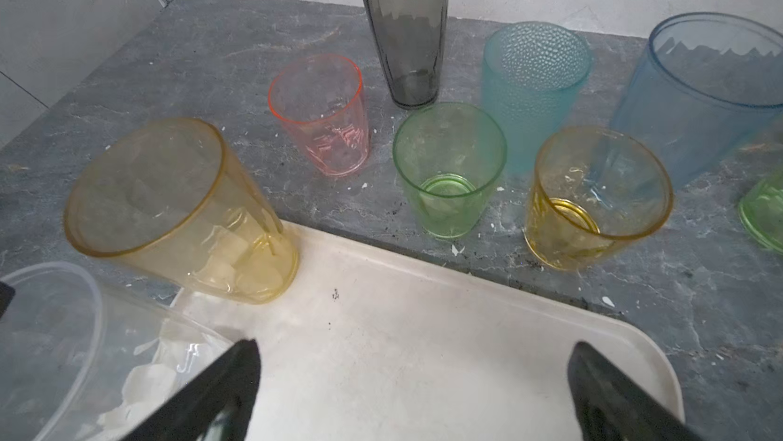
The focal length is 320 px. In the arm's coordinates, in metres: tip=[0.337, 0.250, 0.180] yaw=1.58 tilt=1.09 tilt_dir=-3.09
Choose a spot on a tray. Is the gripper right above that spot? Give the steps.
Tray: at (415, 358)
Going straight down, the gripper lands at: (435, 394)
Error right in the image: about -0.015 m
Error up in the image: about 0.021 m
Image right, in the arm's axes = (cos(yaw), sin(yaw)) = (cos(1.58), sin(1.58)) = (-0.009, 1.000)
Image up, in the arm's axes = (-sin(yaw), cos(yaw)) = (-1.000, -0.009)
Move = error right * image right + error up * image up = -0.015 * (-0.009, 1.000) + 0.021 * (-1.000, -0.009) = (-0.021, -0.015) m
New position = tip + move = (0.337, 0.250) + (-0.021, -0.015) = (0.316, 0.235) m
Length of the move = sqrt((-0.021)^2 + (-0.015)^2) = 0.026 m
Lined up (within 0.02 m)? 0.026 >= 0.02, so no
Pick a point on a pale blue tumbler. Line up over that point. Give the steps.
Pale blue tumbler: at (722, 73)
Going straight down, the gripper lands at: (435, 394)
Error right in the image: about 0.205 m
Error up in the image: about 0.168 m
Image right, in the arm's axes = (cos(yaw), sin(yaw)) = (cos(1.58), sin(1.58)) = (-0.009, 1.000)
Image up, in the arm's axes = (-sin(yaw), cos(yaw)) = (-1.000, -0.009)
Move = error right * image right + error up * image up = 0.205 * (-0.009, 1.000) + 0.168 * (-1.000, -0.009) = (-0.170, 0.203) m
New position = tip + move = (0.337, 0.250) + (-0.170, 0.203) = (0.167, 0.453) m
Length of the move = sqrt((-0.170)^2 + 0.203^2) = 0.265 m
Lined up already (within 0.02 m)? 0.265 >= 0.02, so no
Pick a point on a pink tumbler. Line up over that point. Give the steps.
Pink tumbler: at (334, 143)
Going straight down, the gripper lands at: (435, 394)
Error right in the image: about -0.084 m
Error up in the image: about 0.171 m
Image right, in the arm's axes = (cos(yaw), sin(yaw)) = (cos(1.58), sin(1.58)) = (-0.009, 1.000)
Image up, in the arm's axes = (-sin(yaw), cos(yaw)) = (-1.000, -0.009)
Move = error right * image right + error up * image up = -0.084 * (-0.009, 1.000) + 0.171 * (-1.000, -0.009) = (-0.170, -0.086) m
New position = tip + move = (0.337, 0.250) + (-0.170, -0.086) = (0.167, 0.164) m
Length of the move = sqrt((-0.170)^2 + (-0.086)^2) = 0.191 m
Lined up already (within 0.02 m)? 0.191 >= 0.02, so no
